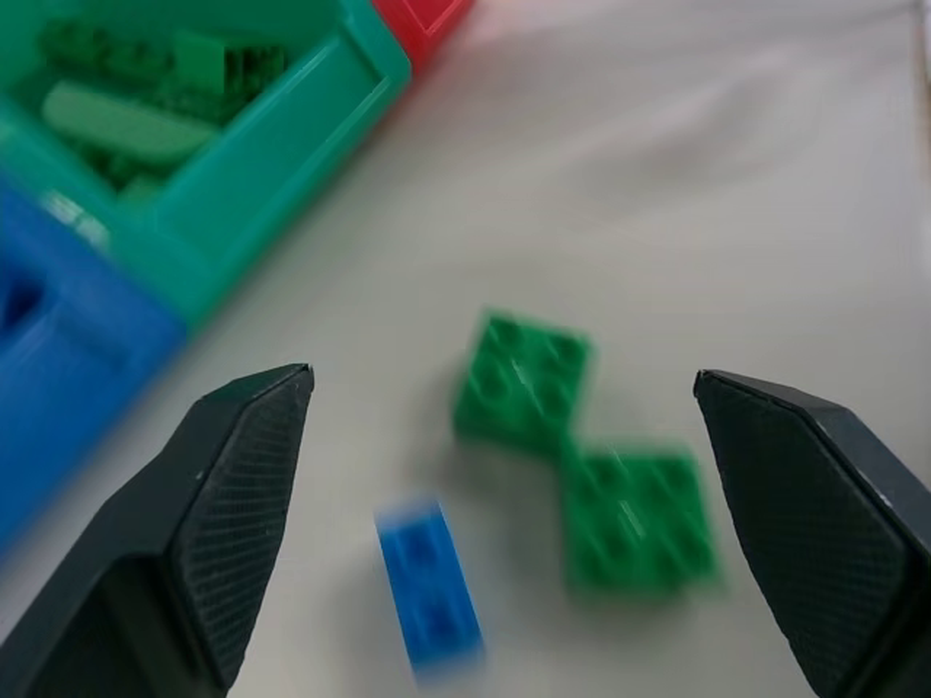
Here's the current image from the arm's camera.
(1) In the real world, how long is the blue block @ (425, 586)?
Solution: Roughly 3.6 cm at its longest.
